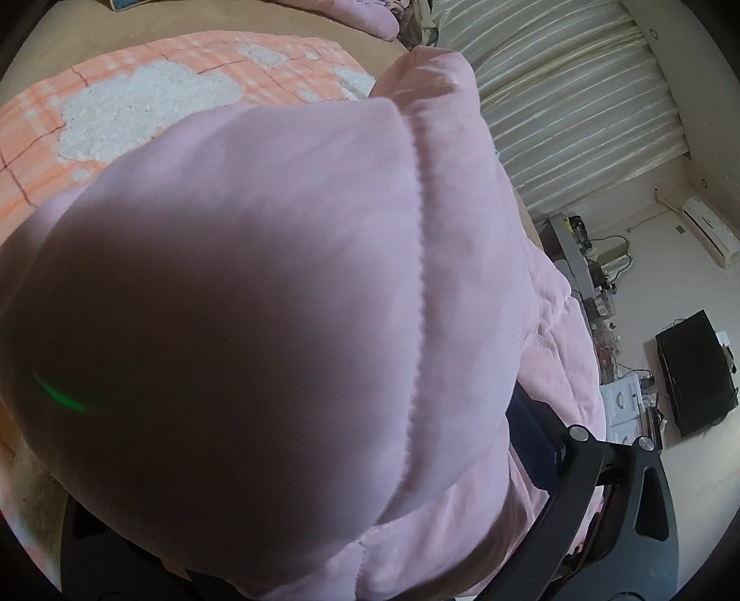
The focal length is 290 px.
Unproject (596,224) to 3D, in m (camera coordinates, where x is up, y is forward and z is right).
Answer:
(0.741, 2.239, 2.399)

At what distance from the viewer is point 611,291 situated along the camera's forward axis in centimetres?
175.3

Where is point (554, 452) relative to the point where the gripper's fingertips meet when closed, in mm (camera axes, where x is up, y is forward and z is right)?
(-10, -72, 52)

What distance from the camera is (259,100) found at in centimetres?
17.6

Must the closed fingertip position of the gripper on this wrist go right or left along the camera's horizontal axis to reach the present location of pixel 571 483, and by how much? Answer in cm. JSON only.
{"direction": "right", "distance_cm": 5.1}

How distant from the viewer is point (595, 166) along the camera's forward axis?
1.808 metres

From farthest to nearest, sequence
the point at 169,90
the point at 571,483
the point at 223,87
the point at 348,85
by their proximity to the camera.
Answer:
the point at 348,85 → the point at 223,87 → the point at 169,90 → the point at 571,483

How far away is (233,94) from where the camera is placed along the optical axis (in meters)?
0.157

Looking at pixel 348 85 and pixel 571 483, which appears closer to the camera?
pixel 571 483

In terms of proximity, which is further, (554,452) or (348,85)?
(348,85)

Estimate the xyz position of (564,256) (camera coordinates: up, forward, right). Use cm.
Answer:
(32.3, 201.3, 166.4)

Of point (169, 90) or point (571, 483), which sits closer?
point (571, 483)

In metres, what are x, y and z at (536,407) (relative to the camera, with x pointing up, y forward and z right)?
(-0.038, 0.078, 0.056)

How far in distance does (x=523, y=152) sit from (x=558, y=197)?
0.565 metres

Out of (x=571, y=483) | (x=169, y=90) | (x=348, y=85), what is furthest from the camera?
(x=348, y=85)

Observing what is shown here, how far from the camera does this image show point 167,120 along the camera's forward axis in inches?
4.38

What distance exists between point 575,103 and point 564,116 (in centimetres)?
18.5

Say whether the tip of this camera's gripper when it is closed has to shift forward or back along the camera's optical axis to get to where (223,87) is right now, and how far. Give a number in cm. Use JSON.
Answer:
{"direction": "forward", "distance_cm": 2.2}

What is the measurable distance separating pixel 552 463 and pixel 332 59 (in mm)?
461

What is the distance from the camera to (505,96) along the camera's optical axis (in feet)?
5.760

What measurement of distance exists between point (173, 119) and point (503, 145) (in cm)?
263.9

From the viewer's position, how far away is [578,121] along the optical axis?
162.3cm

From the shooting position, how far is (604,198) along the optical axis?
6.650ft

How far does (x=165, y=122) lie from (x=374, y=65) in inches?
21.19

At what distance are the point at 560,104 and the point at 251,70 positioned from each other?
8.621 ft

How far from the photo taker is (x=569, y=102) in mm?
1546

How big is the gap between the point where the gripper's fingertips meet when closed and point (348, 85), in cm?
34.7
